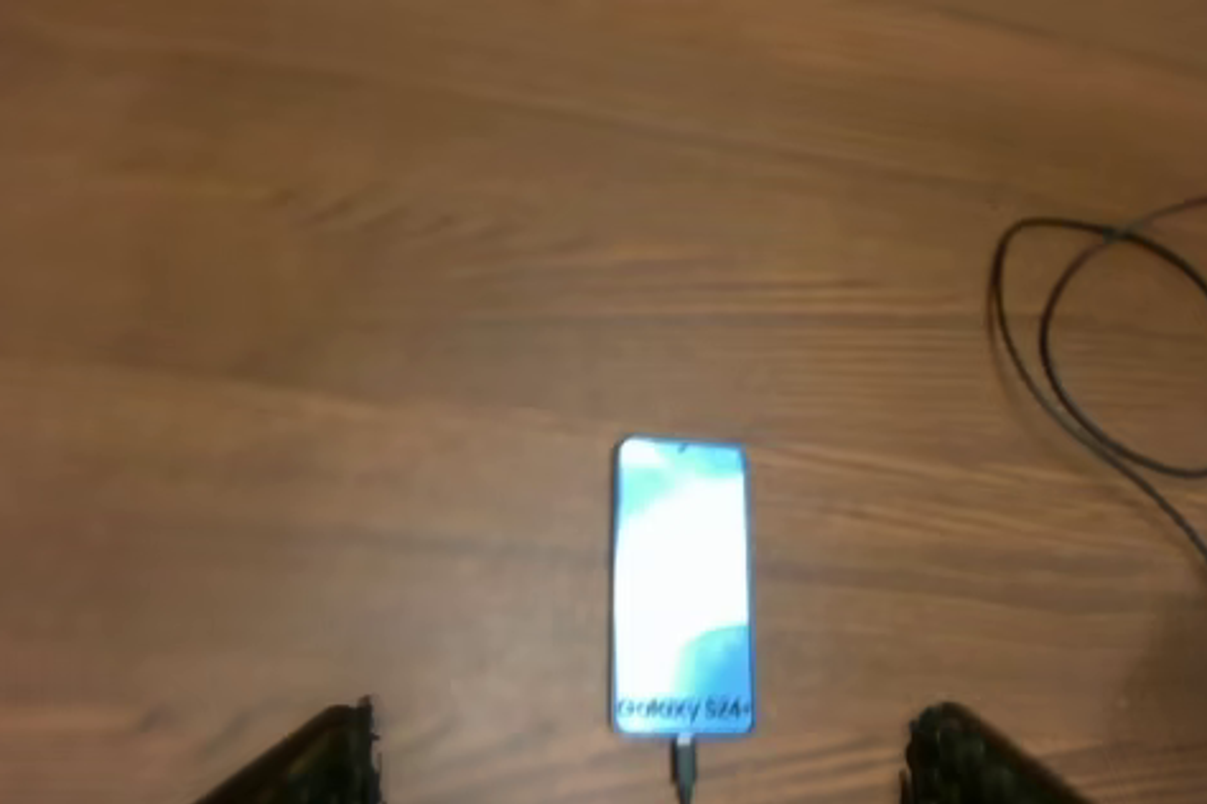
From this photo, how wide is the phone? In centimetres, please. Just the number.
=> 7.5
real length of the phone? In centimetres, please. Just the number.
=> 15.6
The phone is how far from the camera? In centimetres, please. Just the number.
=> 43.6
